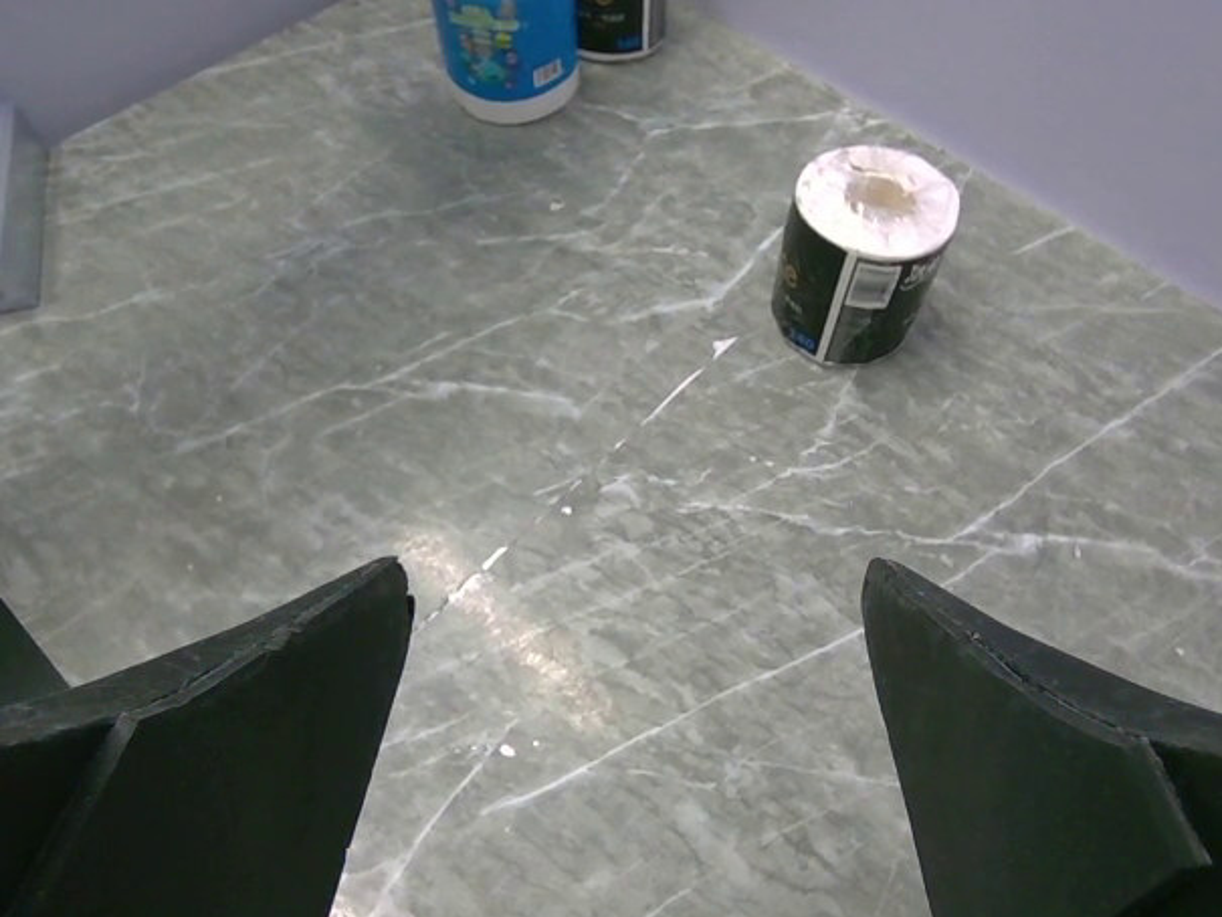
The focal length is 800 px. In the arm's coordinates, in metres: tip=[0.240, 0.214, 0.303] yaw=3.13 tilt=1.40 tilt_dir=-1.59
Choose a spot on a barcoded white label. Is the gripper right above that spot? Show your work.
Barcoded white label: at (873, 283)
Going straight down, the gripper lands at: (635, 805)
Offset right in the image ~ 0.136 m
Offset up in the image ~ 0.282 m
Image right, in the arm's axes = (cos(yaw), sin(yaw)) = (cos(3.13), sin(3.13)) = (-1.000, 0.012)
Image up, in the arm's axes = (-sin(yaw), cos(yaw)) = (-0.012, -1.000)
Move = offset right * image right + offset up * image up = 0.136 * (-1.000, 0.012) + 0.282 * (-0.012, -1.000) = (-0.139, -0.280) m
New position = tip + move = (0.240, 0.214) + (-0.139, -0.280) = (0.101, -0.066) m
Distance to move = sqrt((-0.139)**2 + (-0.280)**2) = 0.313 m
Lined up (within 0.02 m)? 0.313 >= 0.02, so no
